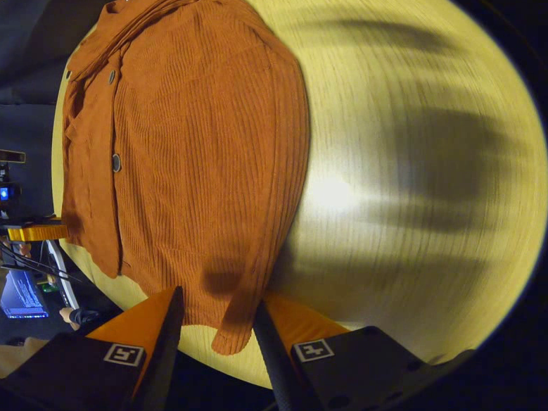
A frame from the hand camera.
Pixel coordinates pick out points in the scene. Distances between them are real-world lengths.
[INFO] the point at column 114, row 268 to the point at column 212, row 55 dist: 29.7 centimetres
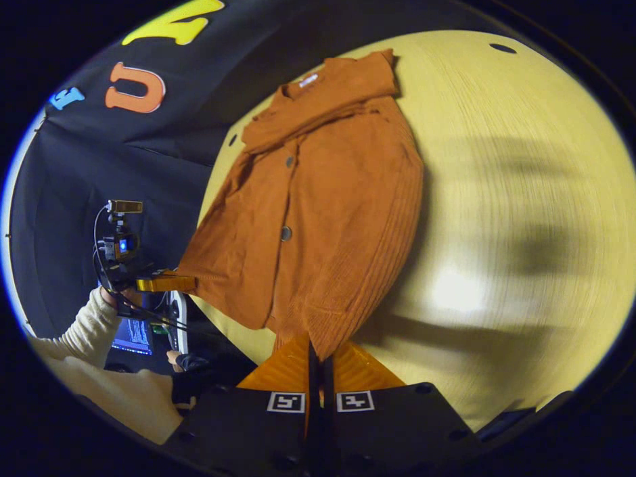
[INFO] the point at column 392, row 358 to the garment at column 319, row 196 dist: 22.7 centimetres
